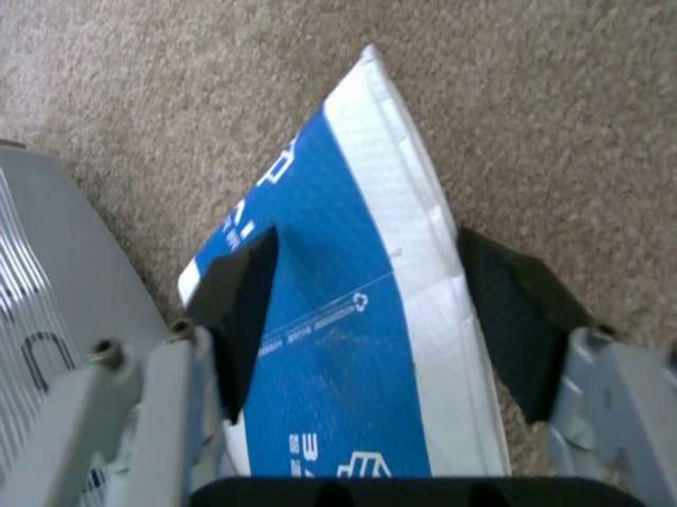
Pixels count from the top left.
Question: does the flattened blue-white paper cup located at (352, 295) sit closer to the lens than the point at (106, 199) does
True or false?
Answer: true

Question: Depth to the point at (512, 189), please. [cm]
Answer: 12.1 cm

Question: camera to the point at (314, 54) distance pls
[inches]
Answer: 6.0 in

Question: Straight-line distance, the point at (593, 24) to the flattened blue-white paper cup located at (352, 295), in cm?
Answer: 10.4 cm

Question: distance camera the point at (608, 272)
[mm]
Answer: 110 mm

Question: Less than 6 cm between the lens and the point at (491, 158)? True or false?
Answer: false

